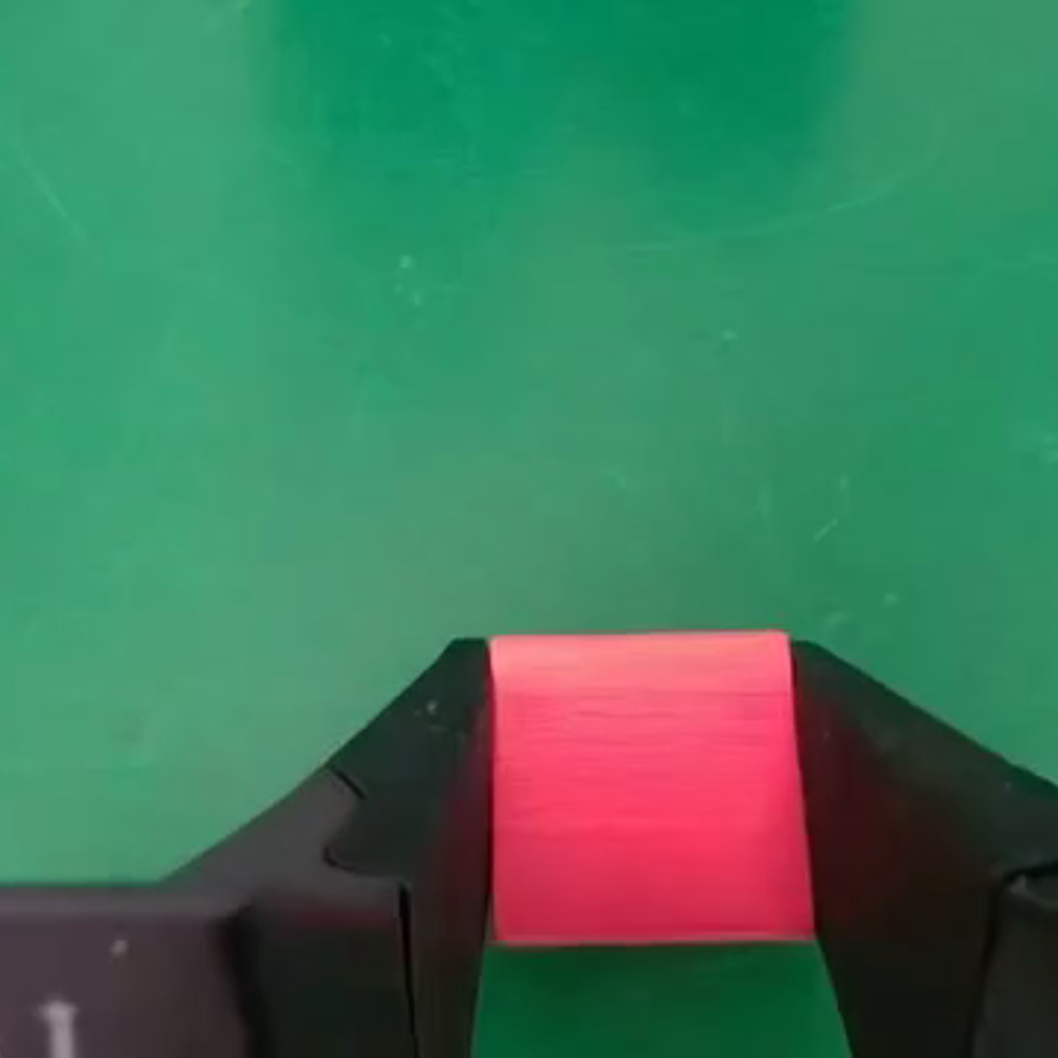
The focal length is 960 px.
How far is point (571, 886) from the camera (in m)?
0.09
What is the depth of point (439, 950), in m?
0.07
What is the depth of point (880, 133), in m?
0.12
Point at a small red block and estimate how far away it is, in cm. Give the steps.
Pixel: (642, 780)
Endpoints: (645, 635), (653, 944)
Span in the image = sqrt((653 - 645)**2 + (944 - 635)**2) = 309 px
Physical span ~ 3.0 cm
Distance from the camera = focal length * physical span / span in the image = 960 * 3.0 / 309 = 9.3 cm
